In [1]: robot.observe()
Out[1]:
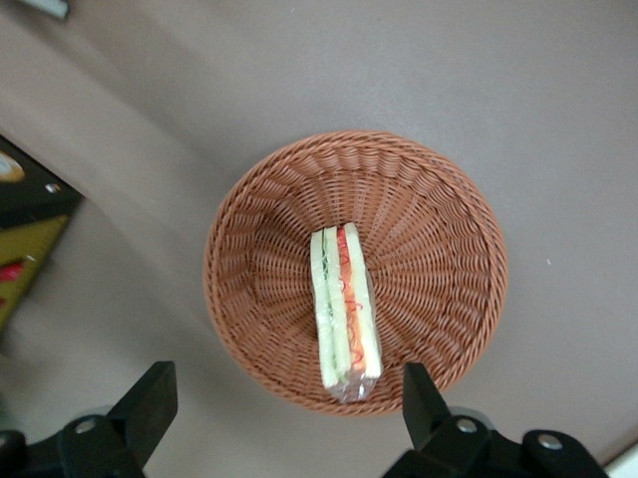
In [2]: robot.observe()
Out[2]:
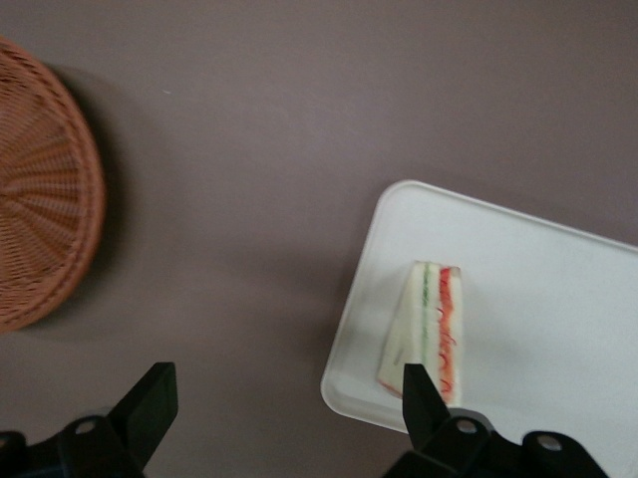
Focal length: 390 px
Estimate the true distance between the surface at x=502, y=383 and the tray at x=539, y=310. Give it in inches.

Approx. 3.5 inches.

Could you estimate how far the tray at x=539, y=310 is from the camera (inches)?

Approx. 16.0 inches.

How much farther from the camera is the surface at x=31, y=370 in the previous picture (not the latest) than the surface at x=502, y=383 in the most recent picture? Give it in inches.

2.7 inches.

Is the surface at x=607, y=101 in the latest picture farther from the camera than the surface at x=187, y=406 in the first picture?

Nope.

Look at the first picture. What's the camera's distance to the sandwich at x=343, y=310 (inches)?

Approx. 13.5 inches.

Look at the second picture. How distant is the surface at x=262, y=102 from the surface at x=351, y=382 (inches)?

Approx. 12.3 inches.

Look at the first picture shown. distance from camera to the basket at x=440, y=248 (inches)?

Approx. 15.8 inches.

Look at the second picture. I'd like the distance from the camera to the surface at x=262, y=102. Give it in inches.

Approx. 15.4 inches.

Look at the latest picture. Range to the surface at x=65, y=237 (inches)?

Approx. 15.9 inches.

